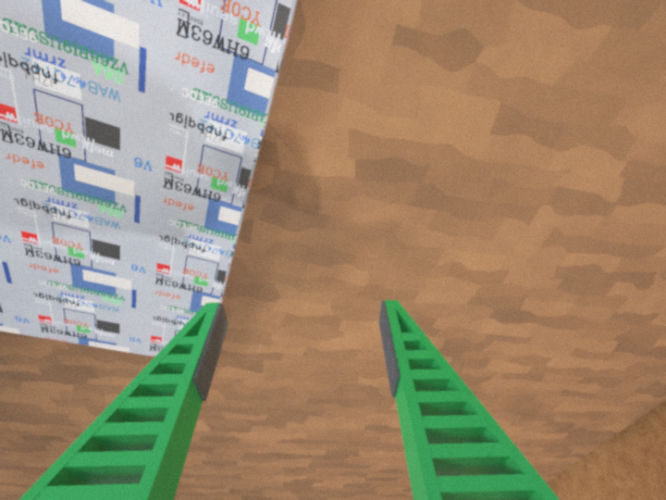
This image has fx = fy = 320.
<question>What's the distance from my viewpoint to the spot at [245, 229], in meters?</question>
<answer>0.186 m</answer>
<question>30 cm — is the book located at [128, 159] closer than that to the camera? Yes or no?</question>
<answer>yes</answer>
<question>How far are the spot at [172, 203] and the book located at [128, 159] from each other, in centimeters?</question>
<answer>2.6 cm</answer>
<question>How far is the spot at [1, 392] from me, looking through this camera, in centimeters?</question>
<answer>26.6 cm</answer>
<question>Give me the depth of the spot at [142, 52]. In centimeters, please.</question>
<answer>12.1 cm</answer>
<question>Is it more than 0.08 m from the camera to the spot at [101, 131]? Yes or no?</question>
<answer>yes</answer>
